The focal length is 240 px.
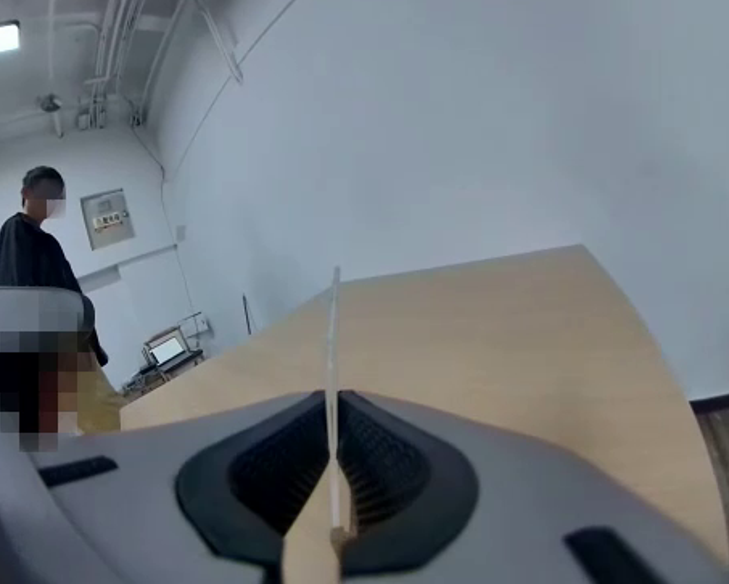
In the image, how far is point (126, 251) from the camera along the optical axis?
5.437 ft

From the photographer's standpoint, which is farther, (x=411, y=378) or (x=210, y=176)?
(x=210, y=176)

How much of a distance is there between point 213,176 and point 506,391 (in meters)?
1.855

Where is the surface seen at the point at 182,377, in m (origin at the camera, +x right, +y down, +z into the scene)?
(-0.513, 0.257, 0.566)

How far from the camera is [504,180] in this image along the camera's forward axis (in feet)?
2.089

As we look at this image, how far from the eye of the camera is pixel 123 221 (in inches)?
63.40

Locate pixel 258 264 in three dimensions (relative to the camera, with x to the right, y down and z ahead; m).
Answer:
(-0.672, -0.171, 1.437)

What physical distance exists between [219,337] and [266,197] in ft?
6.172

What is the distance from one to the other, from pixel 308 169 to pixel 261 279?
810mm

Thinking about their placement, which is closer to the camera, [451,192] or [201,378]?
[201,378]

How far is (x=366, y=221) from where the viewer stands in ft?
3.076

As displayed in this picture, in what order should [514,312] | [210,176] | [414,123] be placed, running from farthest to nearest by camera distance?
[210,176] > [414,123] > [514,312]

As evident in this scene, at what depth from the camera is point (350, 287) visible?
100.2 centimetres

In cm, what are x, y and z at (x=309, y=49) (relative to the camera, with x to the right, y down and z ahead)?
(-19.1, -100.0, 70.9)

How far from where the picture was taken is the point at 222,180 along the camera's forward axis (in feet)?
4.318

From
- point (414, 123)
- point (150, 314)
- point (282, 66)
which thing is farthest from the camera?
point (150, 314)

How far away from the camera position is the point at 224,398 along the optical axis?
426 mm

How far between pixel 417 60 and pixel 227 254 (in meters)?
1.650

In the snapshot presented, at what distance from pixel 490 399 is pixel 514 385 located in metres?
0.038

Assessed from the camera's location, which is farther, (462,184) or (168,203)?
(168,203)

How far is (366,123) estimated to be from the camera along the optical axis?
76.3cm

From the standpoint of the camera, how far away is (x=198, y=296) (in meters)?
2.237

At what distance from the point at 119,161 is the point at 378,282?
284.9cm
